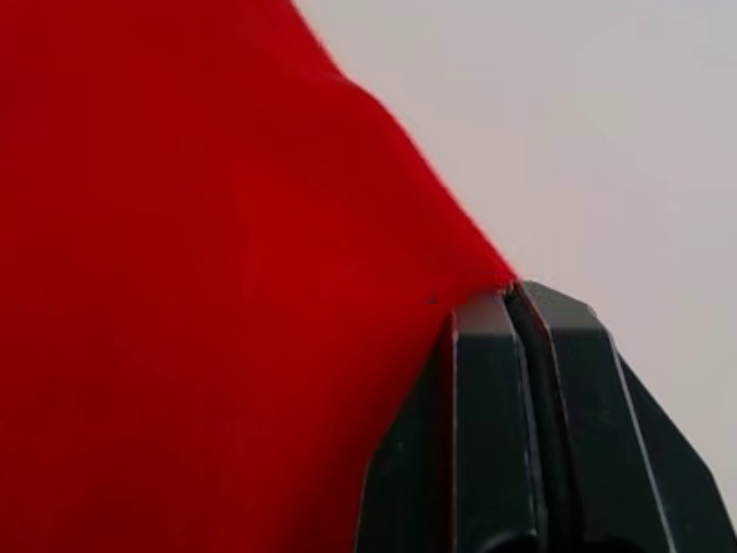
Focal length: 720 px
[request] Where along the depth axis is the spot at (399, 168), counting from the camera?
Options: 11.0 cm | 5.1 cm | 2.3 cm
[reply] 11.0 cm
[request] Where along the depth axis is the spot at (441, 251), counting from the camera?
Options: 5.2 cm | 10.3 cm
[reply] 10.3 cm
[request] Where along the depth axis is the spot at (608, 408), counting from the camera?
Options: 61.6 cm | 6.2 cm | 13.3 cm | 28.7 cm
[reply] 6.2 cm
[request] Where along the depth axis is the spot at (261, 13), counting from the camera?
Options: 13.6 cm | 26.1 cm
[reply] 13.6 cm
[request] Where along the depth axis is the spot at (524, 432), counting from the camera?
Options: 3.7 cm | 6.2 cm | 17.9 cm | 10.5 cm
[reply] 6.2 cm
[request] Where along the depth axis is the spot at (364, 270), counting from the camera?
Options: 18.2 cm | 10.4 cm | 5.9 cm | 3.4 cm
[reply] 10.4 cm
